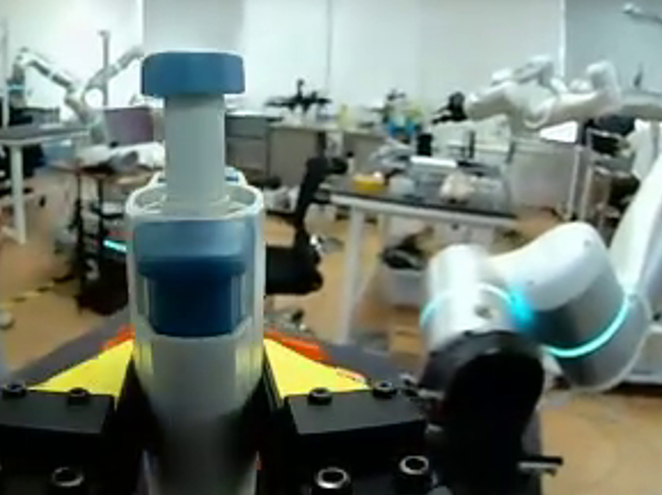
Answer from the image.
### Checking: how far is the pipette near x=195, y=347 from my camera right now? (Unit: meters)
0.085 meters from the camera.

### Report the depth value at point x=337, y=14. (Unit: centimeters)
Roughly 487.5 centimeters from the viewpoint.

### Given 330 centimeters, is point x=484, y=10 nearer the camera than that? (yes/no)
No

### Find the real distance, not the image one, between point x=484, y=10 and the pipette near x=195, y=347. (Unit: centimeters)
That's roughly 527.9 centimeters.

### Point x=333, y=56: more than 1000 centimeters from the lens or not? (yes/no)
No

